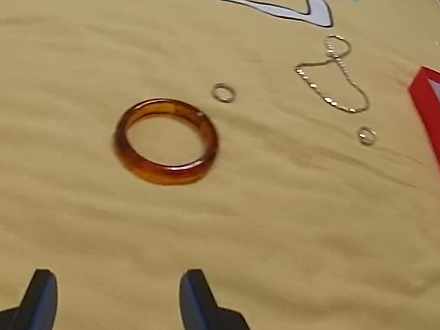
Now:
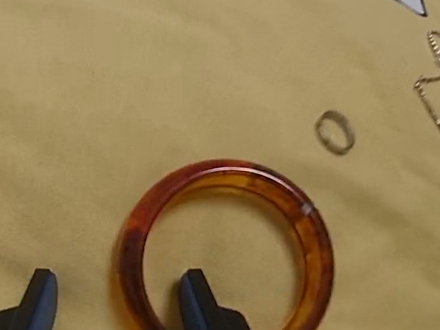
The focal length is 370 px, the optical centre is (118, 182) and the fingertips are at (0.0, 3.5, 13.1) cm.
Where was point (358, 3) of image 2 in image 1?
[259, 27]
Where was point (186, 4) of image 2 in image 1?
[142, 42]
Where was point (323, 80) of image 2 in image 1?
[221, 69]
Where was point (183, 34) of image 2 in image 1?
[140, 55]
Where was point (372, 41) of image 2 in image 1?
[265, 48]
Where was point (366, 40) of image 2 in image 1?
[260, 48]
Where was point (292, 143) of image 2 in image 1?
[196, 97]
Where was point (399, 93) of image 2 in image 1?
[279, 72]
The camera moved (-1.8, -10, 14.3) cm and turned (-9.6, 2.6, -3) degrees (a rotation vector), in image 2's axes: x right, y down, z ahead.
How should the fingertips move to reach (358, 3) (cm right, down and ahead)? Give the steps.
Match in image 1: (259, 27)
Lens distortion: too large to triangulate
Depth by eye: about 20.8 cm
Right of the camera: about 17.8 cm
Down from the camera: about -13.3 cm
Offset = (right, down, depth) - fingertips = (17.8, -13.3, 20.8) - (0.0, 3.5, 13.1) = (17.8, -16.8, 7.7) cm
Between the fingers? no
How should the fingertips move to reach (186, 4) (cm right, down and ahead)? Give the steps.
Match in image 1: (142, 42)
Lens distortion: too large to triangulate
Depth by eye: about 17.5 cm
Right of the camera: about 3.5 cm
Down from the camera: about -9.3 cm
Offset = (right, down, depth) - fingertips = (3.5, -9.3, 17.5) - (0.0, 3.5, 13.1) = (3.5, -12.8, 4.4) cm
Between the fingers? no
